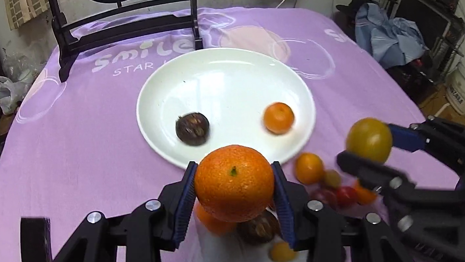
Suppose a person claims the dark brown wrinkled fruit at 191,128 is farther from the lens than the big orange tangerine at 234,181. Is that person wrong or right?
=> Right
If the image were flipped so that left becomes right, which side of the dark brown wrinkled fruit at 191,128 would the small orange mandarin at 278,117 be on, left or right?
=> Left
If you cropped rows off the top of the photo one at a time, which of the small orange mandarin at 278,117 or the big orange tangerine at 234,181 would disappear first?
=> The small orange mandarin
